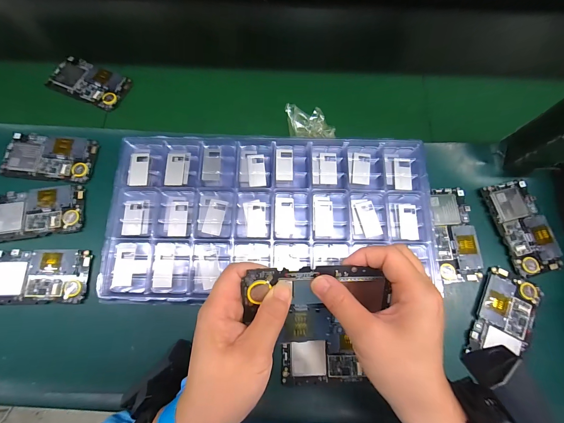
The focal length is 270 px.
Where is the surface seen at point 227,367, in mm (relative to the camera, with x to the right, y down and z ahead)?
(-36, 103, 174)

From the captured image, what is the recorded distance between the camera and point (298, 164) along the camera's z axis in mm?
348

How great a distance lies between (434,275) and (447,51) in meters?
0.690

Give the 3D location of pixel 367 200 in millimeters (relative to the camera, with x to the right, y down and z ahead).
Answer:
(108, -14, 339)

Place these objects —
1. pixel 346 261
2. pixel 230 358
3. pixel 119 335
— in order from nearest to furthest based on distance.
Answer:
pixel 230 358 → pixel 346 261 → pixel 119 335

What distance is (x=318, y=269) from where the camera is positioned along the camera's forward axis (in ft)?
0.697

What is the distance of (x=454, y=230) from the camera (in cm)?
35.6

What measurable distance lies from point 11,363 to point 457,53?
1052 mm

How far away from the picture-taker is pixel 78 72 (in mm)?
436

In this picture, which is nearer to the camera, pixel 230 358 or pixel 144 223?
pixel 230 358

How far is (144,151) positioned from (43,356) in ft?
0.904

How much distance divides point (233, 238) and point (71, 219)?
22.8 cm

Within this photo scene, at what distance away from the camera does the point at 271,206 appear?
33.2cm

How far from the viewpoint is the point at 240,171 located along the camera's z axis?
34.2 cm

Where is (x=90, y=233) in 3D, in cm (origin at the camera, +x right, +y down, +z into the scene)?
(-25.8, 3.0, 35.8)

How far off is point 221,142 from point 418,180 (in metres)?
0.259

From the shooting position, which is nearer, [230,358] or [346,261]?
[230,358]

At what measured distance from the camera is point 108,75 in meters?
0.431

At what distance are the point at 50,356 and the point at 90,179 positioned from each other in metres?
0.228

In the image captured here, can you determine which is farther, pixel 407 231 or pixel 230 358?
pixel 407 231

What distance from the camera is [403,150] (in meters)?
0.356

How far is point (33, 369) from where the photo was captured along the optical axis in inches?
12.22

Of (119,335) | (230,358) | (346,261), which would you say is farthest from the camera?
(119,335)
